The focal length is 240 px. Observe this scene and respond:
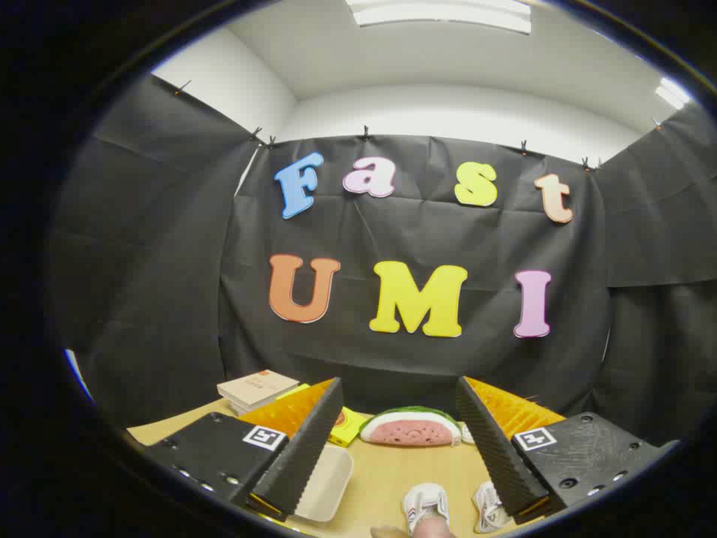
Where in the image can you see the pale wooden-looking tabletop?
(388, 478)

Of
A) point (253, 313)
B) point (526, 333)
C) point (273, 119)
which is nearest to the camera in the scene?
point (526, 333)

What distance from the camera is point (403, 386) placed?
0.80 meters

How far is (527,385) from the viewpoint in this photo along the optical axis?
0.68 metres

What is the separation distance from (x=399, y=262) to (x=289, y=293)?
47.9 cm

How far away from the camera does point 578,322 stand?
0.65 meters

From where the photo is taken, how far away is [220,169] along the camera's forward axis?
972 mm

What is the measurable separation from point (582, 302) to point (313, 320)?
3.721ft

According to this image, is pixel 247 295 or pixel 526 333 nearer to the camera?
pixel 526 333

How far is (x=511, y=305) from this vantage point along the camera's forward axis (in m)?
0.76

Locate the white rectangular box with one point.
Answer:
(326,486)

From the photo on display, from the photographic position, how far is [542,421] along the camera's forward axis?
6.0cm

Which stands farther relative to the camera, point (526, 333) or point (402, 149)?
point (402, 149)

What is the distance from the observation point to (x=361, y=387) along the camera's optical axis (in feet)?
2.74

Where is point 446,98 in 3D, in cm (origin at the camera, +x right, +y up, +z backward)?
(47.7, 128.6, -109.0)

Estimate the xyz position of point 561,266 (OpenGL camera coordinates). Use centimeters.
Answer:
(79.5, 1.7, -70.7)

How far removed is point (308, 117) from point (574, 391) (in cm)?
240.8

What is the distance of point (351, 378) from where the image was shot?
2.797 ft

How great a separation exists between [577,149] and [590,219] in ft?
2.05
